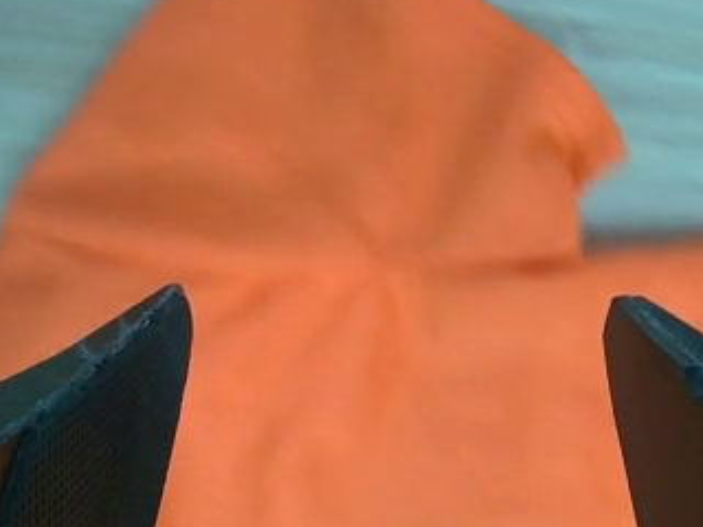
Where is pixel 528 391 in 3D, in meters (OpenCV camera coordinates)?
(0.065, 0.047, 0.317)

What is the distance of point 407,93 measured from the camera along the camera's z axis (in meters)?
0.277

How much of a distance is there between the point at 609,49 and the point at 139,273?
17.4 centimetres

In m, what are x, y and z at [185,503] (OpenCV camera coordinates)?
(-0.055, 0.081, 0.303)

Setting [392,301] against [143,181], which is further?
[392,301]

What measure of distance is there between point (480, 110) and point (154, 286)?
0.120m

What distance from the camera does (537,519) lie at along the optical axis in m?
0.332

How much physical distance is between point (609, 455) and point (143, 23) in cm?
23.0

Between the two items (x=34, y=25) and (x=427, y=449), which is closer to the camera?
(x=34, y=25)

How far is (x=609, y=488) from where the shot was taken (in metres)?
0.335

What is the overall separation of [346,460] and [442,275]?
74 mm

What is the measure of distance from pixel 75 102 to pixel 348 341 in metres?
0.116

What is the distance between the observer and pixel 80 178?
26.8 cm

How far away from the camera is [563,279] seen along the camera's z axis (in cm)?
30.7

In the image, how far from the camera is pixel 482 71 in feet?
0.916

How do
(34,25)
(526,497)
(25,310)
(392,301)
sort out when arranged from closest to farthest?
(34,25) < (25,310) < (392,301) < (526,497)

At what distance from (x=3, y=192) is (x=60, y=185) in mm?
16

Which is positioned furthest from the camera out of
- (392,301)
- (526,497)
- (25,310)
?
(526,497)

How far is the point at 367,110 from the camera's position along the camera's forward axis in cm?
27.7

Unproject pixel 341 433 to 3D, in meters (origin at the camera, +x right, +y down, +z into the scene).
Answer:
(-0.003, 0.059, 0.307)

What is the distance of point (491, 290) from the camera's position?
30.2 centimetres

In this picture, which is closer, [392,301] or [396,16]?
[396,16]

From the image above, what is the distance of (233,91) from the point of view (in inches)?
10.58
